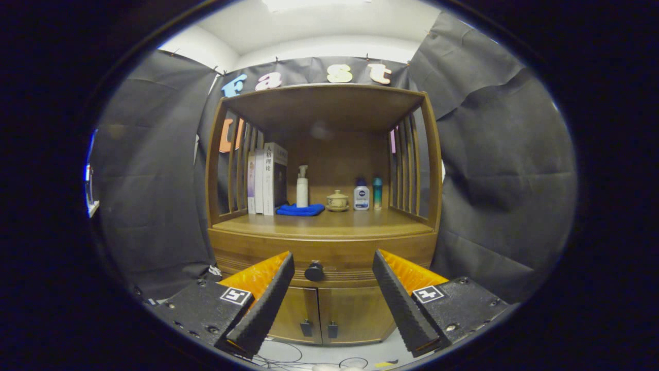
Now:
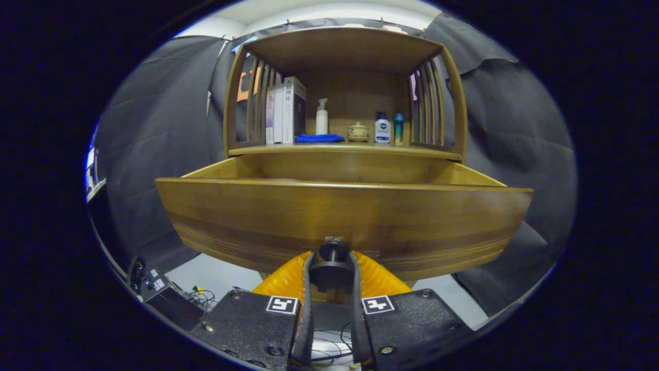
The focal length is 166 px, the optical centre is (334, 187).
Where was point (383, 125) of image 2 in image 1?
[362, 193]
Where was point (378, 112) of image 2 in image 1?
[357, 177]
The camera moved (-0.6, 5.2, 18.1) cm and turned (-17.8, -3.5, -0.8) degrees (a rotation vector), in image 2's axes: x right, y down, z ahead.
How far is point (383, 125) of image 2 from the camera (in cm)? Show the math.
Match in image 1: (362, 193)
Lens distortion: too large to triangulate
Depth by eye ≈ 57.5 cm
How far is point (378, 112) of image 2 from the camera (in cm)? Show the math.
Match in image 1: (357, 177)
Lens distortion: too large to triangulate
Depth by eye ≈ 58.5 cm
